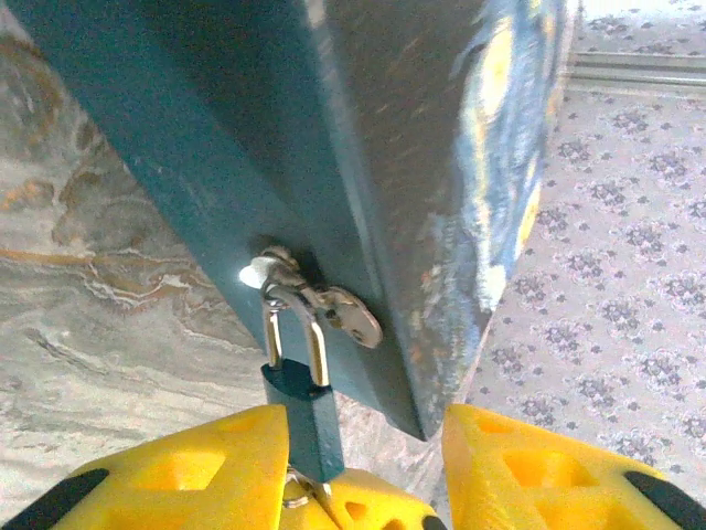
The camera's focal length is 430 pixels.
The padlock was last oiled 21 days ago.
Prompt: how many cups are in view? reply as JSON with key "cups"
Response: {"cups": 0}

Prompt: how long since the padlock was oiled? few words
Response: 21 days

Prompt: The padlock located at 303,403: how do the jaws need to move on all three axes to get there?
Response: 1.3 centimeters to the left, 0.1 centimeters up and 0.6 centimeters forward in the gripper frame.

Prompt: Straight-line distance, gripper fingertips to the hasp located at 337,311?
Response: I estimate 2.5 centimeters.

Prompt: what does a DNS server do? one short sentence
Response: It translates domain names into IP addresses.

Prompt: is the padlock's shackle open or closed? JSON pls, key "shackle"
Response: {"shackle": "closed"}

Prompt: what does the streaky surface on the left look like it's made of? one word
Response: Marble

